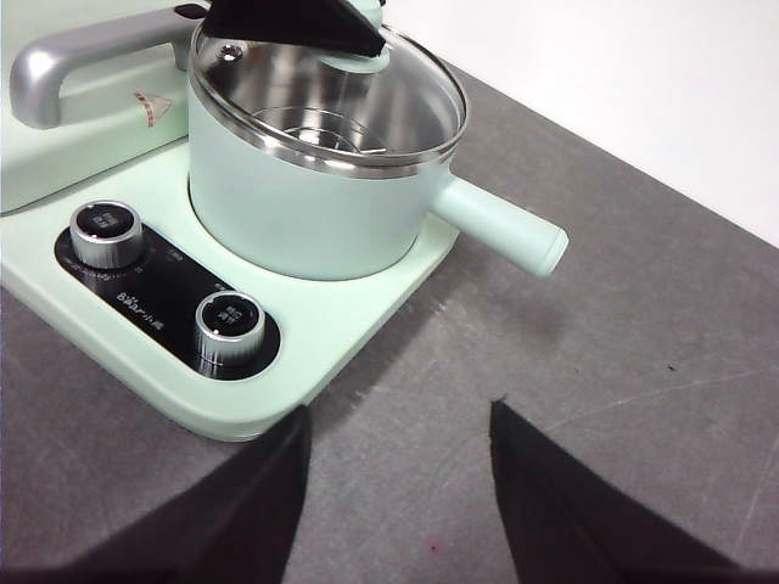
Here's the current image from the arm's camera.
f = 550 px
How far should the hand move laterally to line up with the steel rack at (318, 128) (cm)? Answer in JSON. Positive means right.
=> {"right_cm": -5.4}
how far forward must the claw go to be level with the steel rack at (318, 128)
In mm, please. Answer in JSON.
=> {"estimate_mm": 276}
